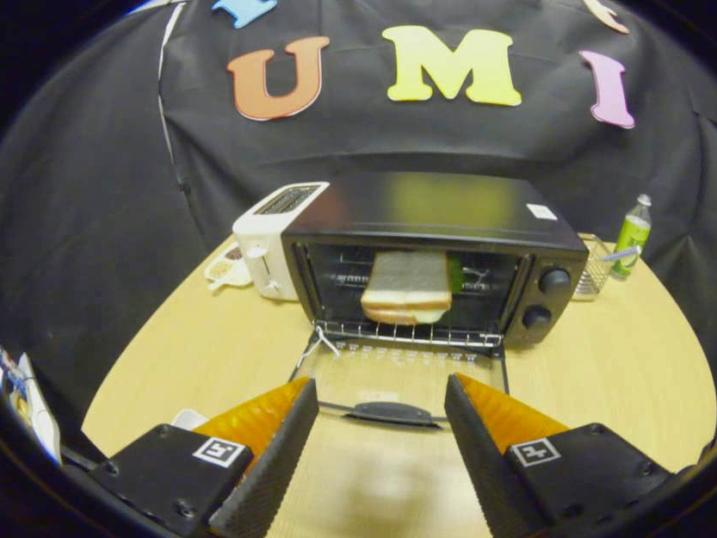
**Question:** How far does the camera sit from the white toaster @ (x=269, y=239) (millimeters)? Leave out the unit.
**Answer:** 373

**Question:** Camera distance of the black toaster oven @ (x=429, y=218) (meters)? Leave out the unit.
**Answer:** 0.282

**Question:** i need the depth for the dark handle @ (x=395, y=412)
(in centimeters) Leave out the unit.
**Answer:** 26.9

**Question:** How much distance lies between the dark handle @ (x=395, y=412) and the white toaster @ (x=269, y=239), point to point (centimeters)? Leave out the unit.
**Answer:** 30.2

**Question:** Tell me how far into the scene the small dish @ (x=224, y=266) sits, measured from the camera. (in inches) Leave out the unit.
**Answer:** 21.8

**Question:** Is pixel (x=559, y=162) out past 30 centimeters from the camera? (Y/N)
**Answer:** Y

